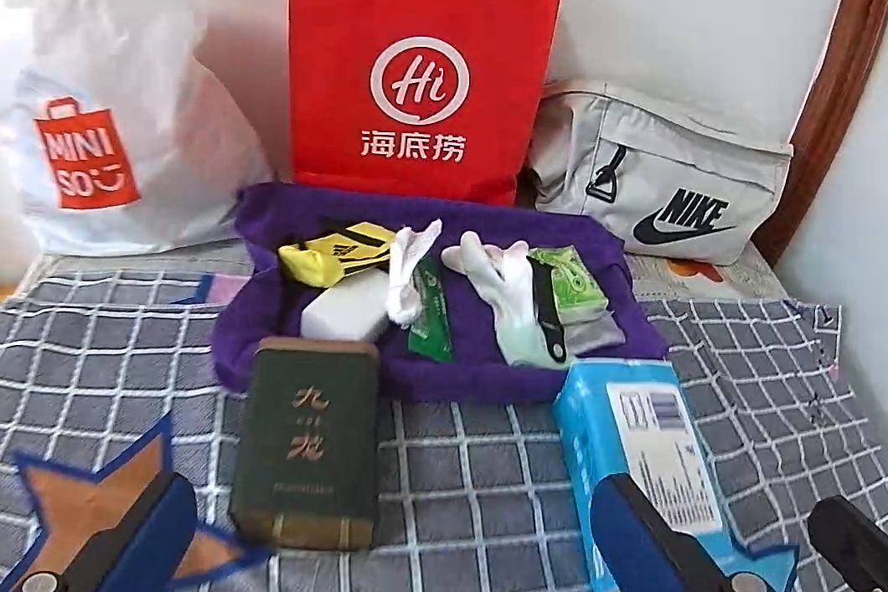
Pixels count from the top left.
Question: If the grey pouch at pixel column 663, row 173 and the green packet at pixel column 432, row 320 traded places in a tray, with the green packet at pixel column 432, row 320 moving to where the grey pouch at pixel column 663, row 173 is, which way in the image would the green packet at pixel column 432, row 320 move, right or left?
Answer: right

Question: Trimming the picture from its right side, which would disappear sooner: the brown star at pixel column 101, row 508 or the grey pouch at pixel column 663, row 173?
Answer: the grey pouch

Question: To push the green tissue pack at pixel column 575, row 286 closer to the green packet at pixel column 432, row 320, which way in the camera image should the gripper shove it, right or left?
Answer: left

